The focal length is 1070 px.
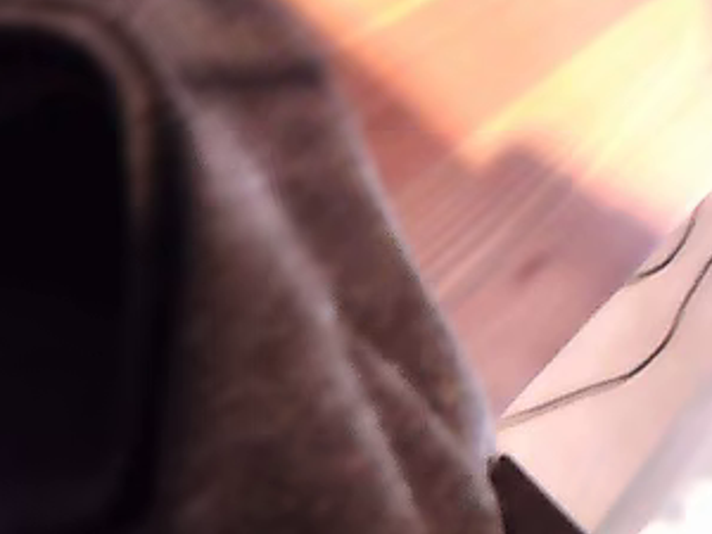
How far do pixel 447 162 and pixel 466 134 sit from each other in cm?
1.4

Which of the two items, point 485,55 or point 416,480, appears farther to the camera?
point 485,55

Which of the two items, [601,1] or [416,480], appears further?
[601,1]

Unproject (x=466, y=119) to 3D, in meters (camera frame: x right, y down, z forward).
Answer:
(0.036, -0.048, 0.349)

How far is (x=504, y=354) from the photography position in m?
0.355

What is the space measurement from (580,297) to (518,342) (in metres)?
0.039

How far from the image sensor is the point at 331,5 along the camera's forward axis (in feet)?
1.019

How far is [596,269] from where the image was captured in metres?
0.393

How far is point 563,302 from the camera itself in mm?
378

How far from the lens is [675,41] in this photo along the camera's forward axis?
43.6cm

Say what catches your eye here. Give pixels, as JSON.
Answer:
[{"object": "fabric", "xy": [257, 342]}]

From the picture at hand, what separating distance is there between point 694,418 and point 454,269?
0.511ft

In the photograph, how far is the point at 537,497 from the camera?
11.7 centimetres

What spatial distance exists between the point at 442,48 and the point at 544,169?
0.206 ft

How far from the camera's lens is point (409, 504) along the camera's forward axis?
0.349 ft

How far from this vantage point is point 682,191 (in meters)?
0.436

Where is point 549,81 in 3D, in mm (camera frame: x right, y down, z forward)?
(69, -66, 378)
